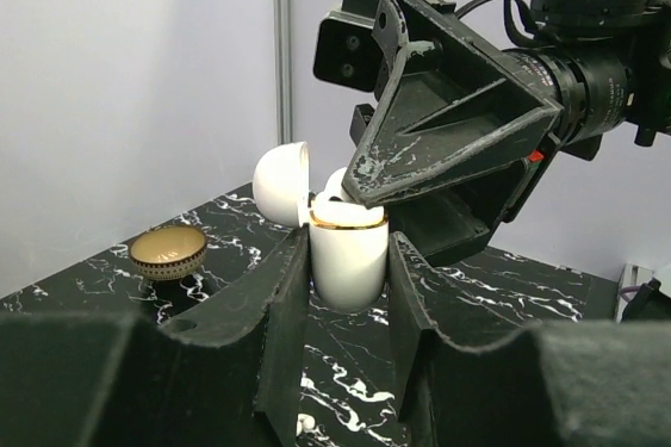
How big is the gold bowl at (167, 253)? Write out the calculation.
Actual size ≈ 10.3 cm
Opposite edges: (132, 262), (205, 244)
Size in pixels = √((205 − 132)² + (262 − 244)²) = 75 px
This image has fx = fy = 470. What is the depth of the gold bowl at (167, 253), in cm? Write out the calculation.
Distance from the camera = focal length × actual size ÷ size in pixels = 470 × 10.3 ÷ 75 = 64.5 cm
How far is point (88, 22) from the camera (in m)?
0.658
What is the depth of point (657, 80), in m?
0.252
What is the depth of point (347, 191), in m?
0.145
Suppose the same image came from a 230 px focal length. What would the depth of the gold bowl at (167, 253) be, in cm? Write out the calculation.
Distance from the camera = focal length × actual size ÷ size in pixels = 230 × 10.3 ÷ 75 = 31.6 cm
